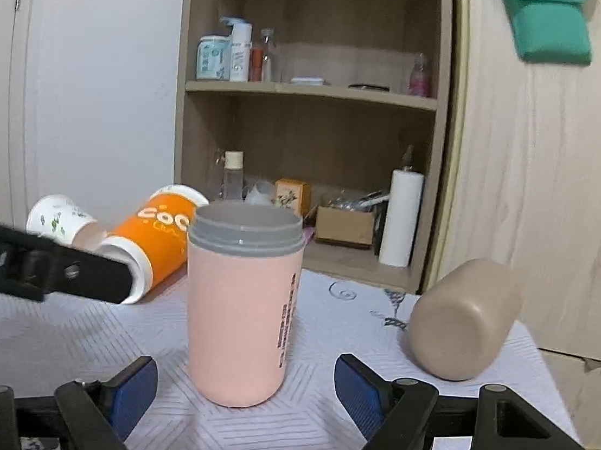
1. Is the width of the pink tumbler smaller than 2 centimetres?
No.
2. Keeping the pink tumbler where it is, which way must the orange cup be moved to reach it, right or left?
right
3. Seen from the camera, does the pink tumbler have to move closer or farther to get over to the orange cup?
farther
